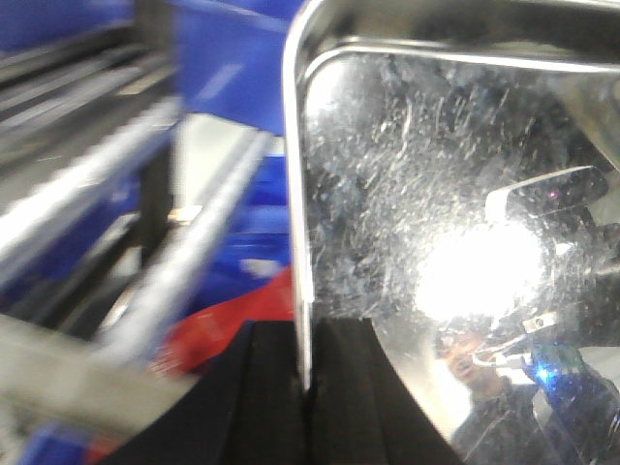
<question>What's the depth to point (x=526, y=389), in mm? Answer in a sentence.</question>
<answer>In this image, the depth of point (x=526, y=389) is roughly 155 mm.</answer>
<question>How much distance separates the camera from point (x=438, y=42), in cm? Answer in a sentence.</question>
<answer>Looking through the camera, point (x=438, y=42) is about 17.2 cm away.</answer>
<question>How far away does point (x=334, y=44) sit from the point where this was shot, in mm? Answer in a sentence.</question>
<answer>The camera sees point (x=334, y=44) at a depth of 170 mm.</answer>
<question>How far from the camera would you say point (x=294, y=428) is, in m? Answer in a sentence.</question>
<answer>From the viewpoint of this photo, point (x=294, y=428) is 0.078 m away.</answer>
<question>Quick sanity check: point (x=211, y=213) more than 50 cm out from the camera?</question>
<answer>Yes</answer>
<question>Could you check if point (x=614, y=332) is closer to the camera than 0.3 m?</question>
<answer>Yes</answer>
